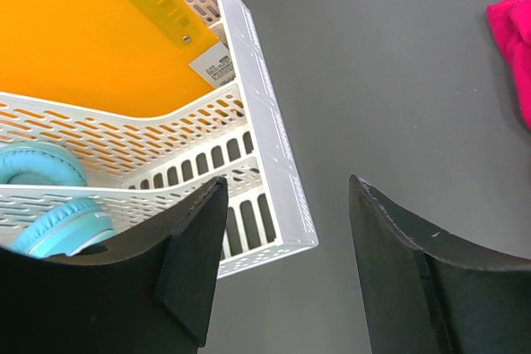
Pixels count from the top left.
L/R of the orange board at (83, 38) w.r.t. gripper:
Left.
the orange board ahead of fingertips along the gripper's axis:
196 mm.
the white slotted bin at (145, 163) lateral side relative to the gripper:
Left.
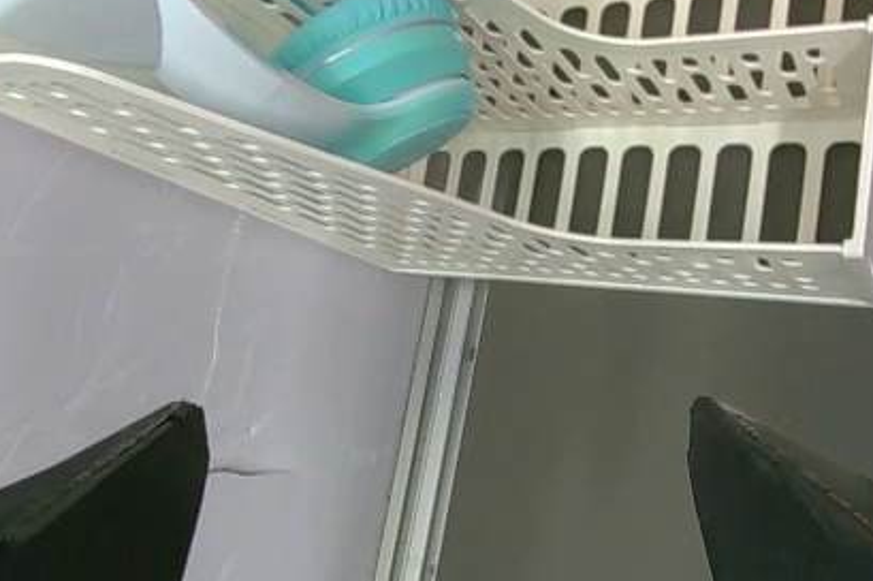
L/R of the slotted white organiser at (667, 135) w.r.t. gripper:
Right.
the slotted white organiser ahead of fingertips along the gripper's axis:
246 mm.
